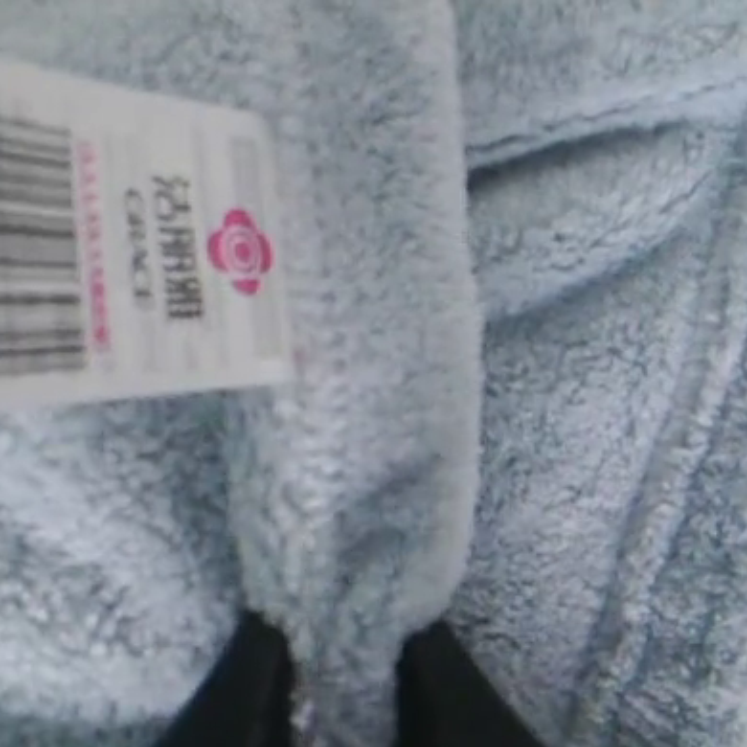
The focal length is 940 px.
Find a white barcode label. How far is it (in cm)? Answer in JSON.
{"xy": [81, 230], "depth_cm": 9.8}
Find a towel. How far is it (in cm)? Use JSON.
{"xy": [636, 384], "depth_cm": 12.4}
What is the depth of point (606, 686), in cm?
11.8
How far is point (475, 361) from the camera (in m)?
0.118
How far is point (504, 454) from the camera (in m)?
0.122
